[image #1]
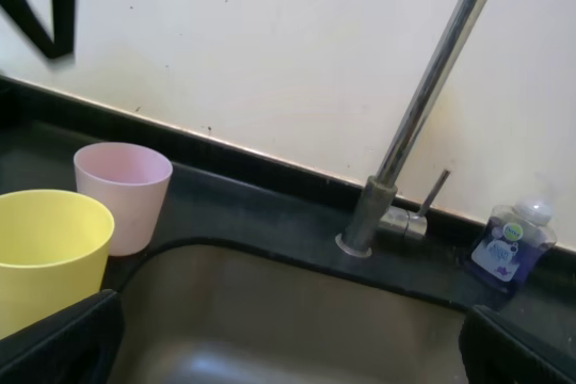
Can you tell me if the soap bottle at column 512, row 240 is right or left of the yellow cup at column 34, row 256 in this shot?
right
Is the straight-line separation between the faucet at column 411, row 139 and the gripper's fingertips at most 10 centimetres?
no
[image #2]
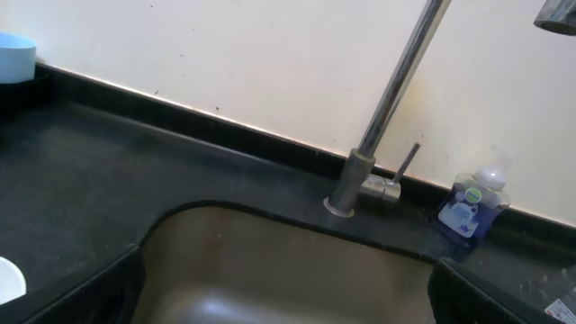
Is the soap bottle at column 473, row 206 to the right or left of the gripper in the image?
right
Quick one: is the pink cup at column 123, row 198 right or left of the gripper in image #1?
left
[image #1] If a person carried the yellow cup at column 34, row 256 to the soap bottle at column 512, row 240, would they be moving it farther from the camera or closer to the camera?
farther
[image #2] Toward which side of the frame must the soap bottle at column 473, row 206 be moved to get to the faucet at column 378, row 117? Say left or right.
left
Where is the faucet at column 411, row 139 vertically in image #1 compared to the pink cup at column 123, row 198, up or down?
up
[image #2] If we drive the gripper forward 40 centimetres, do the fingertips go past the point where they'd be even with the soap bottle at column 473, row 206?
yes
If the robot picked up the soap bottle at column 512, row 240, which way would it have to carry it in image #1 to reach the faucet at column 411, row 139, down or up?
up
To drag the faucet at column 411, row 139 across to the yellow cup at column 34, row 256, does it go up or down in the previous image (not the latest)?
down
